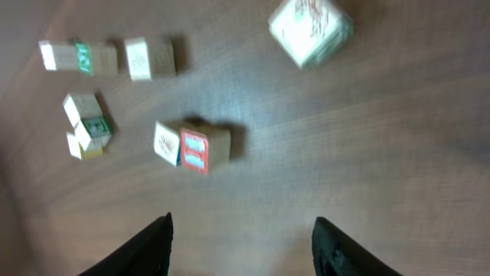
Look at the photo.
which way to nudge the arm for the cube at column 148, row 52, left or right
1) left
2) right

1

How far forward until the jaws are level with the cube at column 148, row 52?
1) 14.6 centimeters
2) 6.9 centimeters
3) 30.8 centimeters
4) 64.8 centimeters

1

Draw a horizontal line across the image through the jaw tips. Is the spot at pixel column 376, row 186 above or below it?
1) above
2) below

1

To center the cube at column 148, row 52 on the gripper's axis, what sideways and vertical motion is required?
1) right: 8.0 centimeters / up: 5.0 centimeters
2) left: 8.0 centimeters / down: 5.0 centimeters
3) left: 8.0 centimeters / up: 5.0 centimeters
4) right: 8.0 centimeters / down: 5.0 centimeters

3

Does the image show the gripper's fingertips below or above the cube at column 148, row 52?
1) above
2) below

2

